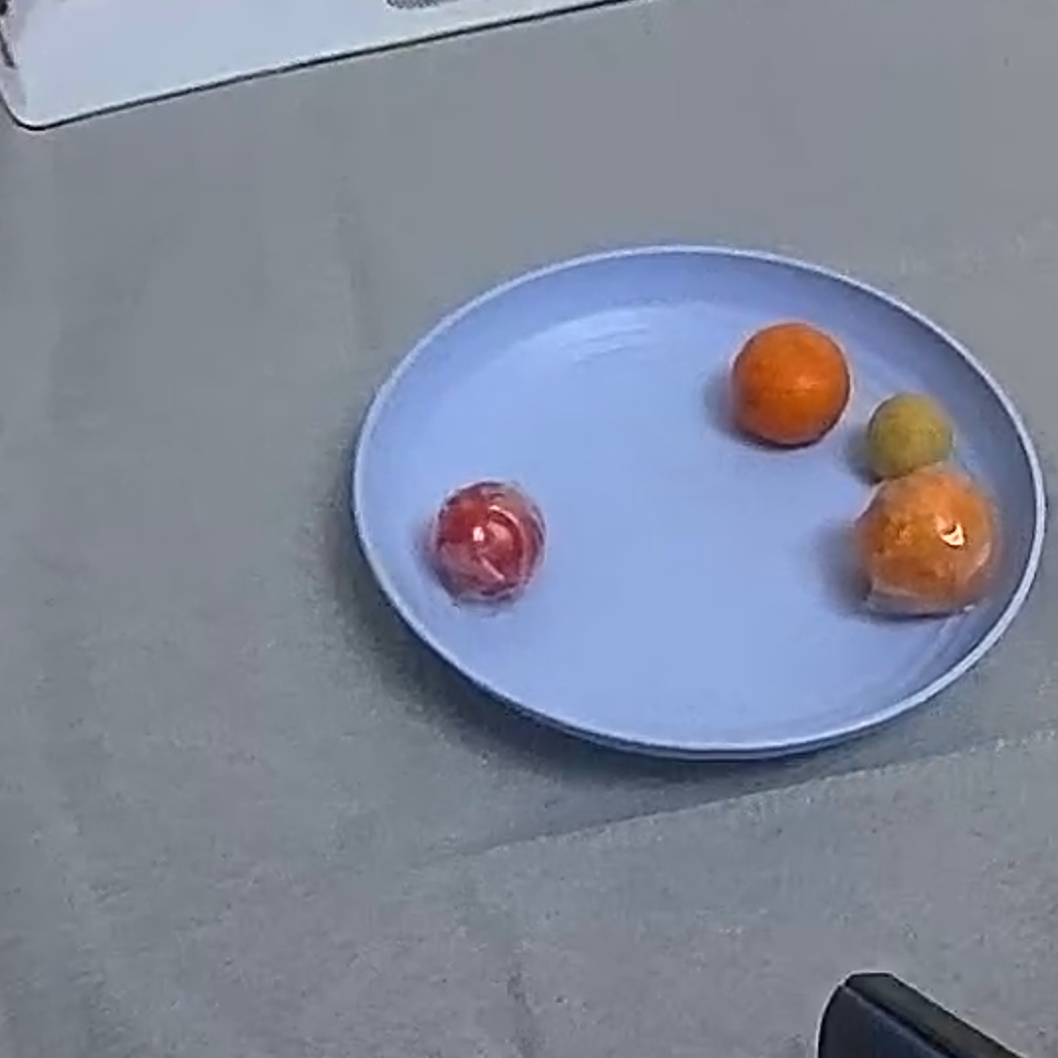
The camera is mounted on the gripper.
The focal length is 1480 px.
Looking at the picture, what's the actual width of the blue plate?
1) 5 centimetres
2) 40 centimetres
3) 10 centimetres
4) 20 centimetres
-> 4
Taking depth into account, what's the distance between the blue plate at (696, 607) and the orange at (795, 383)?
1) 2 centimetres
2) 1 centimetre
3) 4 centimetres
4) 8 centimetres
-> 4
